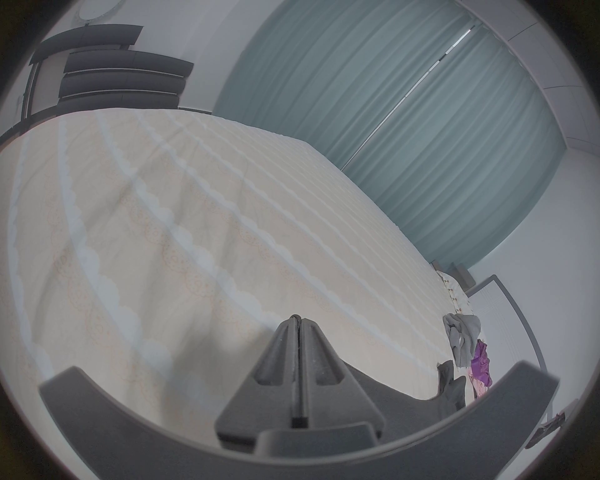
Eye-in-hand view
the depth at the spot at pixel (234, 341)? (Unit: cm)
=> 10.3
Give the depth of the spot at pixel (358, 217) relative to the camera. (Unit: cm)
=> 51.3
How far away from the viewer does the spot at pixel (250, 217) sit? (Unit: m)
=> 0.200
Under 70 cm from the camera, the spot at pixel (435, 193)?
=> no
